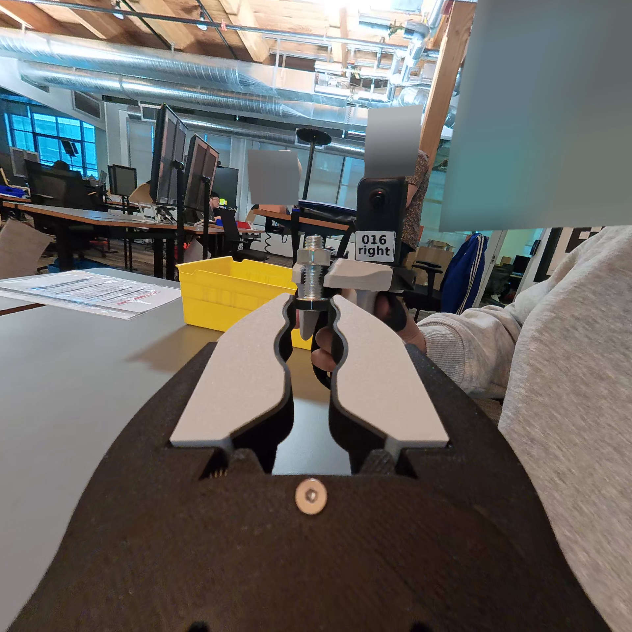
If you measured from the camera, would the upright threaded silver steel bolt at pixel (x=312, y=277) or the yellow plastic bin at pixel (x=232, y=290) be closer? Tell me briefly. The upright threaded silver steel bolt, it seems.
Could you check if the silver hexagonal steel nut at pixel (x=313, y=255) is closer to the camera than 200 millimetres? yep
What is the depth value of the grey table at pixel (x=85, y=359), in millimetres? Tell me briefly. It's roughly 324 millimetres from the lens.
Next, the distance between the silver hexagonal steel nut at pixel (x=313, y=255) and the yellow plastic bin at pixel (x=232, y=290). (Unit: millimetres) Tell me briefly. They're about 324 millimetres apart.
